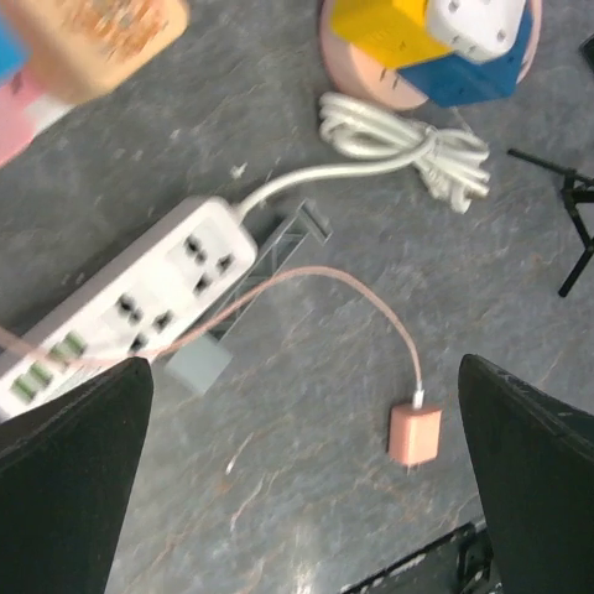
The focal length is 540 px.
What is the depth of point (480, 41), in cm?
29.9
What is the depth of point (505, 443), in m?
0.112
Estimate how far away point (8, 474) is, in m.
0.078
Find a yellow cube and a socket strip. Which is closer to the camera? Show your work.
Yellow cube: at (400, 50), depth ~ 33.5 cm
Socket strip: at (149, 293), depth ~ 28.9 cm
Depths: 28.9 < 33.5
Closer to the camera: socket strip
